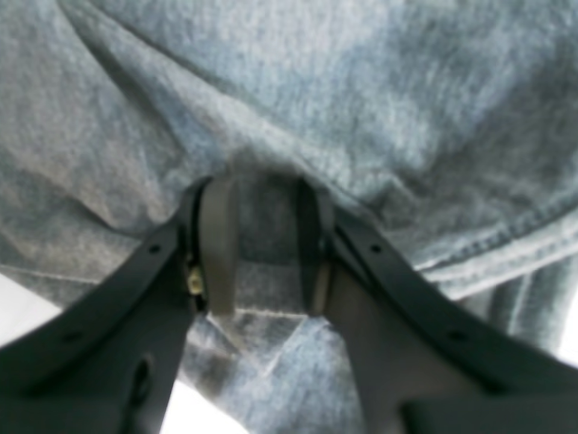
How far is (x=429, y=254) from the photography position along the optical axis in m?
0.10

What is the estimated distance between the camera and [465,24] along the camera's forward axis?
0.09 m

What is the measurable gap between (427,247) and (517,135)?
0.128 ft

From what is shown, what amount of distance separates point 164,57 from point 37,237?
0.315 feet

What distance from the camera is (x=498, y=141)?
3.84 inches

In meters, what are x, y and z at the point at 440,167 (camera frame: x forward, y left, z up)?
(0.103, -0.046, 0.015)

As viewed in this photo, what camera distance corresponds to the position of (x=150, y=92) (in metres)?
0.11

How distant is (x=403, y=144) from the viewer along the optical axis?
0.338ft

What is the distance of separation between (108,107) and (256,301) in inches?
3.40

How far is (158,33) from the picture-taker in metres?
0.10

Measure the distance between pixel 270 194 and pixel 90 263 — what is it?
0.08 metres

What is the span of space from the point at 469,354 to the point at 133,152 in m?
0.11

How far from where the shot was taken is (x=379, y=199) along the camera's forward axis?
0.11 metres

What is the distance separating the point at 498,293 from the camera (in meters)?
0.11

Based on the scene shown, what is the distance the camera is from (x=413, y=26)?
0.09 m

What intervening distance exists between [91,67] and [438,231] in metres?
0.13

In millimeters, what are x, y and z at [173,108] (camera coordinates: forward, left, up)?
(110, 40, 37)

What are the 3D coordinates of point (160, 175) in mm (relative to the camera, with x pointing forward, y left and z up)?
(115, 46, 15)
